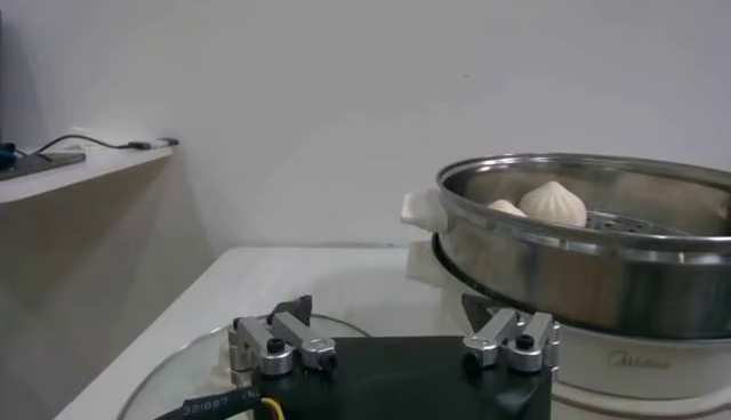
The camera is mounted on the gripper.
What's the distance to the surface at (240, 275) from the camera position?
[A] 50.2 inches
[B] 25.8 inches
[B]

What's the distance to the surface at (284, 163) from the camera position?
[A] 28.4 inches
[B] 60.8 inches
[A]

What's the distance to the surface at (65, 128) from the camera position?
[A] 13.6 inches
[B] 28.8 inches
[B]

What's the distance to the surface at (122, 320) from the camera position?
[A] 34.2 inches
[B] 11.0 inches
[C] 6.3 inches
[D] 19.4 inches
[A]

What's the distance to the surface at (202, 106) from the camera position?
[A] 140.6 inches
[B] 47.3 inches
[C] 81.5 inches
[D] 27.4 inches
[D]

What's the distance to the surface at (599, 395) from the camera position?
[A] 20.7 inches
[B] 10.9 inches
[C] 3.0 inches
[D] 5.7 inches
[B]

